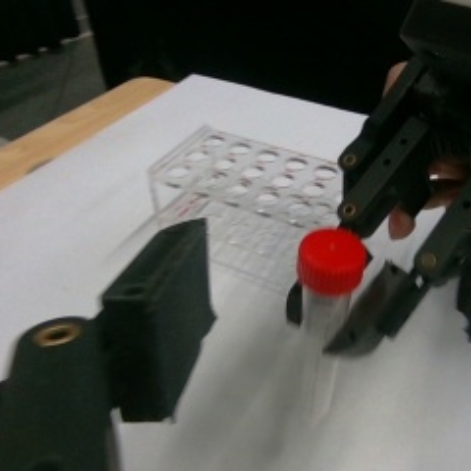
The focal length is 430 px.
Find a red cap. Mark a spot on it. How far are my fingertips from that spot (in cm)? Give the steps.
Where the fingertips would meet: pixel (332, 264), depth ≈ 11.4 cm
Red cap: pixel (332, 250), depth ≈ 12.9 cm
Forward = object depth - fingertip depth = 12.9 - 11.4 = 1.5 cm
Right of the fingertips ≈ 0.1 cm
Down from the fingertips ≈ -0.3 cm
Distance = √(forward² + right² + down²) = √(1.5² + 0.1² + (-0.3)²) = 1.5 cm
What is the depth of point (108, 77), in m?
1.422
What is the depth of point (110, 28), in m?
1.303
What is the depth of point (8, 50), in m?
1.990
